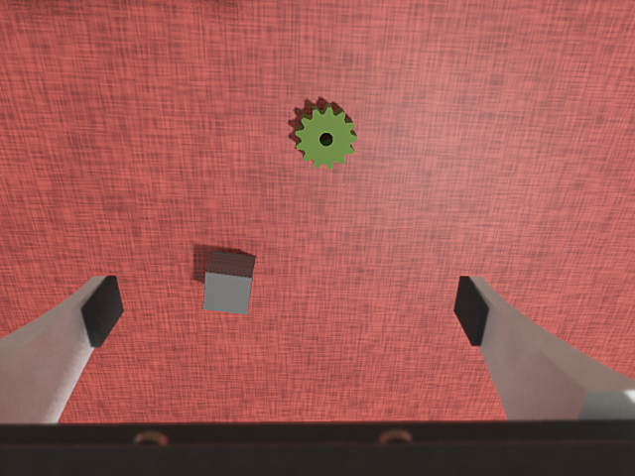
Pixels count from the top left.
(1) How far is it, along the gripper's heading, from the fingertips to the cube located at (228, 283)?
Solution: 18.0 centimeters.
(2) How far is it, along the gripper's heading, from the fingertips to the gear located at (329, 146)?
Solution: 19.8 centimeters.
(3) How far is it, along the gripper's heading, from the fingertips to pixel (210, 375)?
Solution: 21.6 centimeters.
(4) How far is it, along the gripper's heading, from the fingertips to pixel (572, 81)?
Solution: 21.6 centimeters.
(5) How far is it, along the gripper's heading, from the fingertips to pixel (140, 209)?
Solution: 21.2 centimeters.
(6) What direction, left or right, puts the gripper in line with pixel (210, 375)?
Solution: Left.
